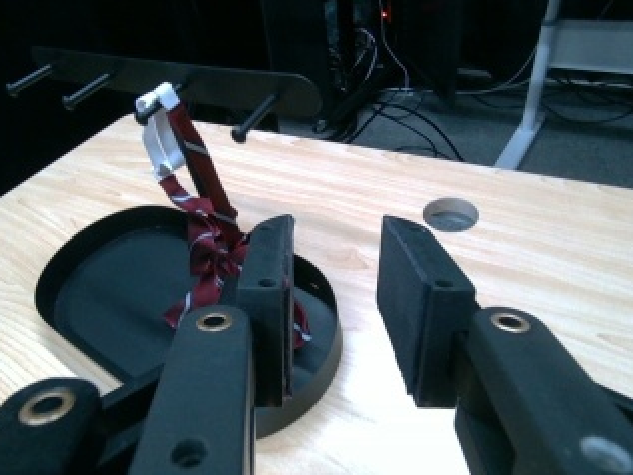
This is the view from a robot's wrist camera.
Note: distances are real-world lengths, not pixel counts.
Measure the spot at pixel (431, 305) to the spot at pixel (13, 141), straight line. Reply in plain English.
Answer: Close to 122.3 centimetres.
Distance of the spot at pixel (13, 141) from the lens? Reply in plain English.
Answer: Somewhere near 101.3 centimetres.
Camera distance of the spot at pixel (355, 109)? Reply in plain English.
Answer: It's roughly 188.8 centimetres from the lens.
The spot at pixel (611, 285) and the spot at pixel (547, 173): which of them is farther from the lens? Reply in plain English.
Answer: My answer is the spot at pixel (547, 173).
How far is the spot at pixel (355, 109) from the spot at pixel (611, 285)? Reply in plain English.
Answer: It's about 166.7 centimetres.
